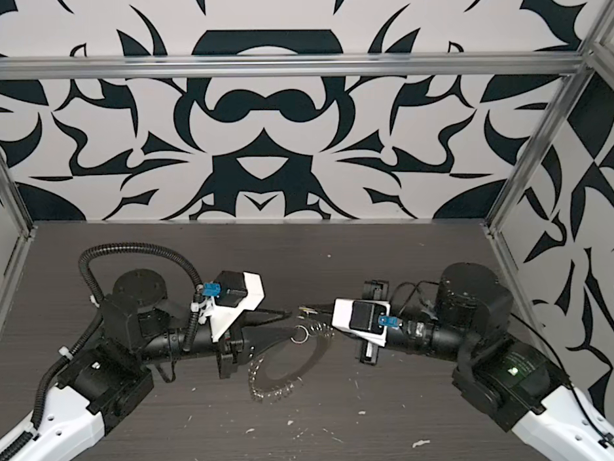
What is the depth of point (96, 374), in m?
0.538
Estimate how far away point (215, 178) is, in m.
1.178
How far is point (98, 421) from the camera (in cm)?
51.3
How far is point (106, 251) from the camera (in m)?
0.459
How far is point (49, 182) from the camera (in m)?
1.165
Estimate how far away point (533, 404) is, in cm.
48.3
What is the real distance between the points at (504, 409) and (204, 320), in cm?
32.7
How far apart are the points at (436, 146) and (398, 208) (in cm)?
18.7
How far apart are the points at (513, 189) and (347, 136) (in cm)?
42.6
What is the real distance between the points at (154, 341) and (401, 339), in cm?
28.4
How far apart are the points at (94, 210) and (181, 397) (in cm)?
55.7
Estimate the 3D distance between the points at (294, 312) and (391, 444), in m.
0.419
